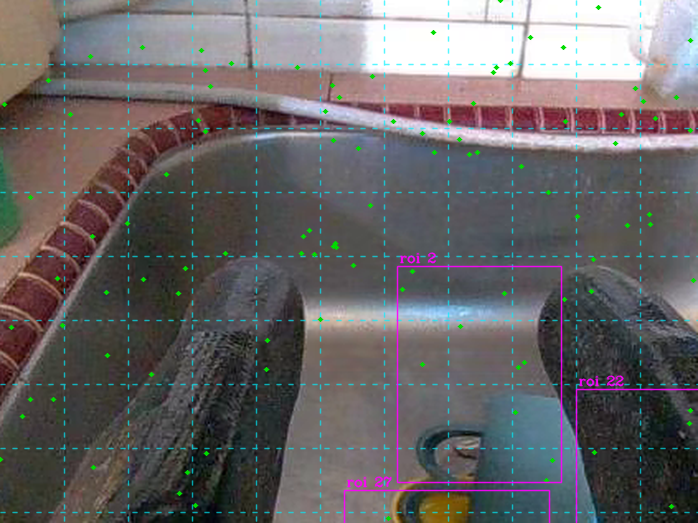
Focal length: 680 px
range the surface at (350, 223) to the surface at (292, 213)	3.8 cm
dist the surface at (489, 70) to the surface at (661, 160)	13.3 cm
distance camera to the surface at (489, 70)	45.8 cm
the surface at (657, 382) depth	7.1 cm
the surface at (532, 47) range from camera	44.9 cm
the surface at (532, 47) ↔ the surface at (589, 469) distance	41.2 cm
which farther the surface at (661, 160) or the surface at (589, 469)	The surface at (661, 160)
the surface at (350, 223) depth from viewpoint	42.5 cm
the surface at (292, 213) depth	41.4 cm
